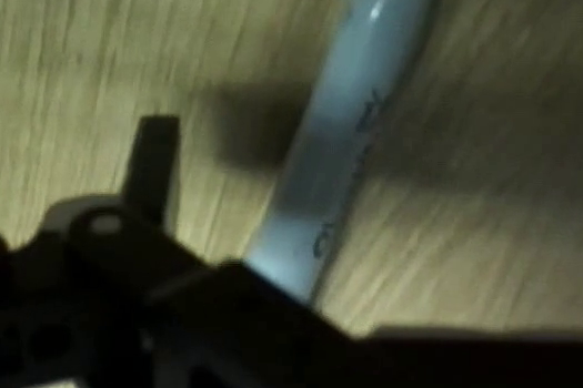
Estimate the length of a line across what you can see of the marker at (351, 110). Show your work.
True size ≈ 1.6 cm
Opposite edges: (311, 94), (380, 122)
Apparent size = √((380 − 311)² + (122 − 94)²) = 74 px
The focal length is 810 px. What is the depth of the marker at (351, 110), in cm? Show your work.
Depth = focal length × true size ÷ apparent size = 810 × 1.6 ÷ 74 = 17.5 cm
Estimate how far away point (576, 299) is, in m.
0.193
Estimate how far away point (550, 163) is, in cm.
17.7
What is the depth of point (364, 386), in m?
0.077
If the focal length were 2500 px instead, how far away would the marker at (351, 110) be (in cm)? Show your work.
Depth = focal length × true size ÷ apparent size = 2500 × 1.6 ÷ 74 = 54.1 cm
